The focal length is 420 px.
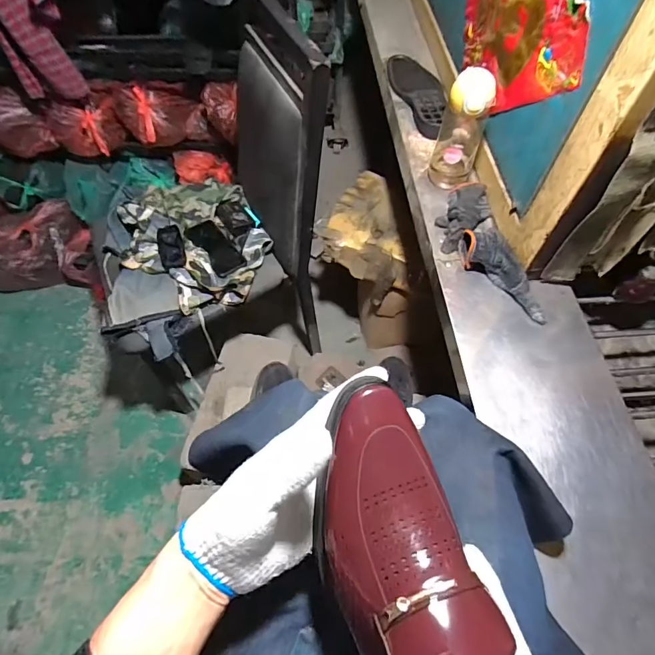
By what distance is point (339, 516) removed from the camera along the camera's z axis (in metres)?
0.29

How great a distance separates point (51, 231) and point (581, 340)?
63.77 inches

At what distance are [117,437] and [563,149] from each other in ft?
4.27

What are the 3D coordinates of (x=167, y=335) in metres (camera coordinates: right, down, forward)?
(-0.346, 0.018, 0.910)

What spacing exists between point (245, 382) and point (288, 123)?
65.0 cm

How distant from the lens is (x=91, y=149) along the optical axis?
1.38 meters

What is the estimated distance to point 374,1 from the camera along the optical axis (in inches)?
47.72

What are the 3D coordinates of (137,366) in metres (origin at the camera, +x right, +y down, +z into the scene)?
(-0.679, 0.139, 1.506)

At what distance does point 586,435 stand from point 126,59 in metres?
1.74

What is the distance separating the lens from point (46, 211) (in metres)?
1.50

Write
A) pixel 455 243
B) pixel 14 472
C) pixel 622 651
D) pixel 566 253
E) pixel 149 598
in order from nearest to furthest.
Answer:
pixel 149 598 → pixel 622 651 → pixel 566 253 → pixel 455 243 → pixel 14 472

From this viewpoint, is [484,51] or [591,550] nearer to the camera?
[591,550]

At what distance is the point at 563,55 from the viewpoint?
53.0 cm

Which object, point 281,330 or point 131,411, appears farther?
point 281,330

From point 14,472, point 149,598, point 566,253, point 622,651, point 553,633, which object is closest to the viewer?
point 149,598

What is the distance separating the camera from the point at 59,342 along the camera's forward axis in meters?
1.47

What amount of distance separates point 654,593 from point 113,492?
120.1cm

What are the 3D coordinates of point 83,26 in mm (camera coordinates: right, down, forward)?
(-915, -1130, 1584)

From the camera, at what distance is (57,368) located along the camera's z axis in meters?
1.38

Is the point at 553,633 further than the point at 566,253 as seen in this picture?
No

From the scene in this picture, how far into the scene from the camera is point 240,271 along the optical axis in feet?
3.30

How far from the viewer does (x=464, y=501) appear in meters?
0.42

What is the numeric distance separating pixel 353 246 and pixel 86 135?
0.97 m
